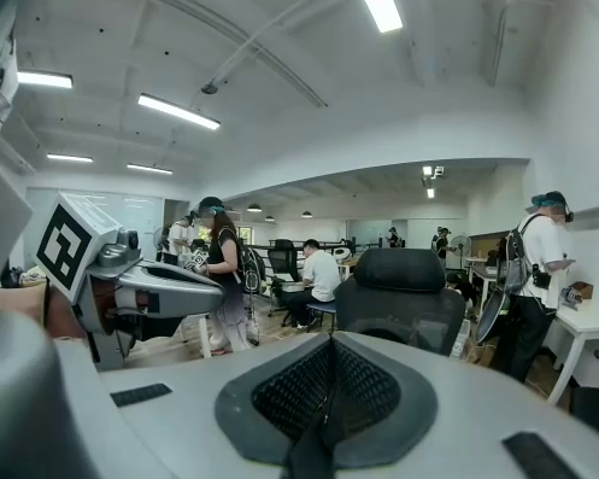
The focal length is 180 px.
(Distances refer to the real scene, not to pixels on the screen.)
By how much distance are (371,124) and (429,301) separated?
2476mm

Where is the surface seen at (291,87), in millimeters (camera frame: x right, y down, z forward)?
(-220, -2454, 2486)

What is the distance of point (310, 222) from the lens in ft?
17.33

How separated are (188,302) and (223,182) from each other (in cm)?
525.4

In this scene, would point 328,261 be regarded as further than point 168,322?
Yes

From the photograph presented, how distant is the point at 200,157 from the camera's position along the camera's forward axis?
5266 mm

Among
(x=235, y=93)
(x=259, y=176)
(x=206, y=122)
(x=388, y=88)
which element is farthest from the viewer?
(x=259, y=176)

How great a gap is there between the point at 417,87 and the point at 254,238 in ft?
19.19

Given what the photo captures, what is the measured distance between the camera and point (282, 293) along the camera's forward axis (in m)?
2.42

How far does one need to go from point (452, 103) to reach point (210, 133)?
4771mm

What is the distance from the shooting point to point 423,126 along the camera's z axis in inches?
66.74

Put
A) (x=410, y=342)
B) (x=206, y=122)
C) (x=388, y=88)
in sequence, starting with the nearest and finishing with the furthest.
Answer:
(x=410, y=342) → (x=388, y=88) → (x=206, y=122)

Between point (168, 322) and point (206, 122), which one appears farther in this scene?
point (206, 122)

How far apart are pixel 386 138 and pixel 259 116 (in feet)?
8.49

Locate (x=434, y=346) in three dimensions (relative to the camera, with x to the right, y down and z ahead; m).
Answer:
(0.482, 0.400, 0.490)

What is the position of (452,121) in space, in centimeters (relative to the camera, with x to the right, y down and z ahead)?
(172.8, -143.2, 145.2)

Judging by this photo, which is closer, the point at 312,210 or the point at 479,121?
the point at 479,121

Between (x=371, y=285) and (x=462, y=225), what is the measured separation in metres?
5.37

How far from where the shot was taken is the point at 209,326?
88.19 inches

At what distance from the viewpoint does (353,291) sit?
0.74 m

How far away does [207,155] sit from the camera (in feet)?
16.71

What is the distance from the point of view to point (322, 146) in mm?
2692

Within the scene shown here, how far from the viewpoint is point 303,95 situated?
8.682 ft
